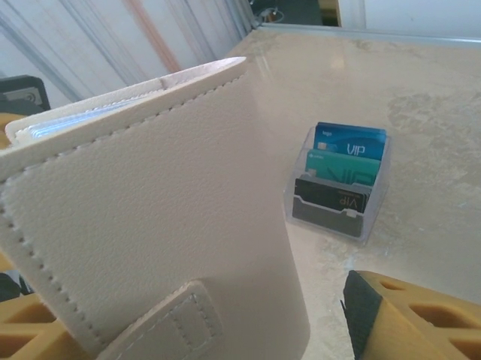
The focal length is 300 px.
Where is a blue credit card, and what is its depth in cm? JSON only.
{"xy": [351, 140], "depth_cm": 36.3}
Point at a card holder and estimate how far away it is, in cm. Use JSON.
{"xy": [306, 208], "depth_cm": 36.9}
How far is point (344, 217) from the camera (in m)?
0.339
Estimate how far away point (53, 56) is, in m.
0.577
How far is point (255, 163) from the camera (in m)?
0.068
